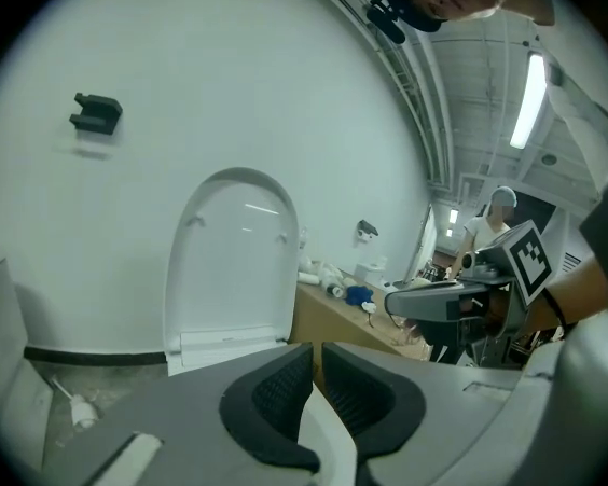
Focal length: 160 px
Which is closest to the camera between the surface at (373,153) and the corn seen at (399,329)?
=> not in frame
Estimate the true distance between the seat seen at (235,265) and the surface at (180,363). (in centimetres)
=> 30.3
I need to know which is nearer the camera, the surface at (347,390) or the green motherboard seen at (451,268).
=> green motherboard not found
